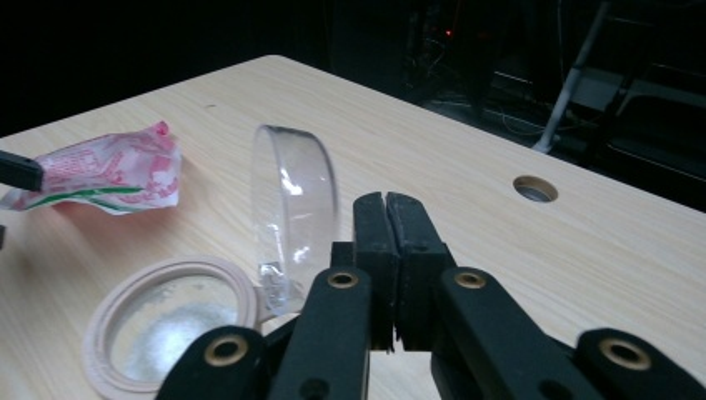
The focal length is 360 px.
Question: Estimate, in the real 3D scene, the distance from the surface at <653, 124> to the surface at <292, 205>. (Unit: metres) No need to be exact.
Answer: About 1.20 metres, straight-line.

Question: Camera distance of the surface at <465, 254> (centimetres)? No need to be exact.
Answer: The surface at <465, 254> sits about 34 centimetres away.

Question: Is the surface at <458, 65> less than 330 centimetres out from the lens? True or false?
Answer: True.

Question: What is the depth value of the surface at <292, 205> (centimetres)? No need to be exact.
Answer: Roughly 13 centimetres.

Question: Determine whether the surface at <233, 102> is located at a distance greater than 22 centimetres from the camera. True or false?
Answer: True.

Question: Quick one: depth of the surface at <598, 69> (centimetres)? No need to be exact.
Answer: Somewhere near 140 centimetres.

